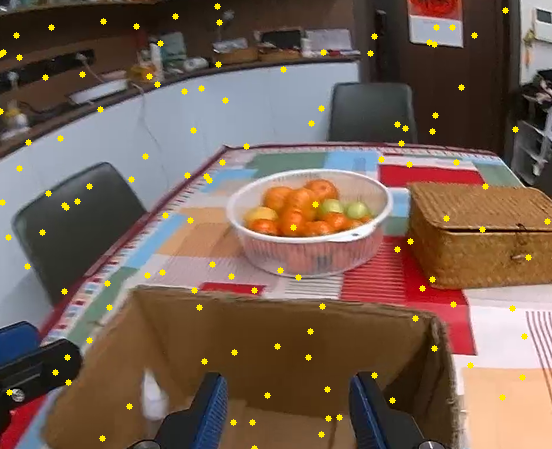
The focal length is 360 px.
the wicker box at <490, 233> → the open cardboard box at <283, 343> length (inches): 12.4
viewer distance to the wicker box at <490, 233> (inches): 15.7
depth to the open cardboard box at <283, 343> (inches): 9.9
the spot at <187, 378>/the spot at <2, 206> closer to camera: spot at <187, 378>
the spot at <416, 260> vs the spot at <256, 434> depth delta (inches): 8.7
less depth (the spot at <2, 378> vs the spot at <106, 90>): spot at <2, 378>
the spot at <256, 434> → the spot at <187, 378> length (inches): 3.3
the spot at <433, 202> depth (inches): 18.4
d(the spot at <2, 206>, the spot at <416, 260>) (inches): 41.7
